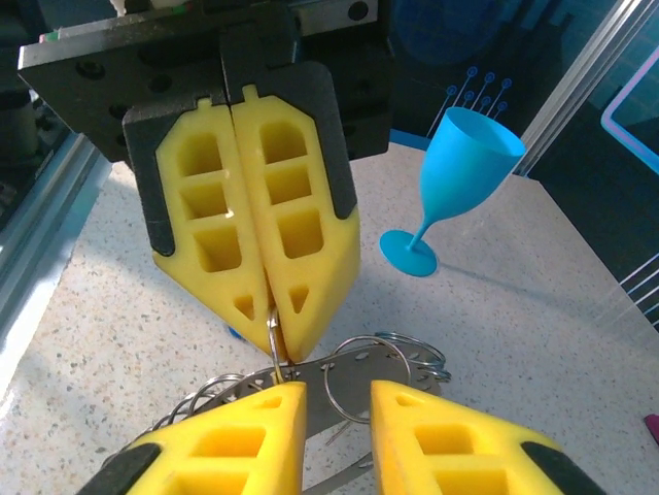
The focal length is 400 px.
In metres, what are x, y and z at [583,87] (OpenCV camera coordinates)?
(0.446, -0.291, 0.705)

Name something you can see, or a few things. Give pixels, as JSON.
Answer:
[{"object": "turquoise plastic wine glass", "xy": [453, 175]}]

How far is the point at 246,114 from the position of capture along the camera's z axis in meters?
0.10

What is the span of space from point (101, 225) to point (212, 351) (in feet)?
0.53

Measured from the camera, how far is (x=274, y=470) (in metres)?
0.06

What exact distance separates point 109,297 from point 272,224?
0.902ft

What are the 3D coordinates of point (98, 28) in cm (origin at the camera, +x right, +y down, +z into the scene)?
(-6.0, -5.8, 10.3)

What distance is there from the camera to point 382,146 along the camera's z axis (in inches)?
6.10

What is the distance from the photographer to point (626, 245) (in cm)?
60.3

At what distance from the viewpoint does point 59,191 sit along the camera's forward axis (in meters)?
0.38

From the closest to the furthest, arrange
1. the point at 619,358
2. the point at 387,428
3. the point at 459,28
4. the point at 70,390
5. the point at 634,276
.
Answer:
the point at 387,428, the point at 70,390, the point at 619,358, the point at 634,276, the point at 459,28

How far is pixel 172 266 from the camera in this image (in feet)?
0.31

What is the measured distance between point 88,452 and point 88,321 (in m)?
0.10

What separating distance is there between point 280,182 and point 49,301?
28.4 cm

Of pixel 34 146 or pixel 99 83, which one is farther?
pixel 34 146

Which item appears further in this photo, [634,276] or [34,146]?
[634,276]

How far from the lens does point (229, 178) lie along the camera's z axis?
0.318 feet

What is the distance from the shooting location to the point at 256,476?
56 mm
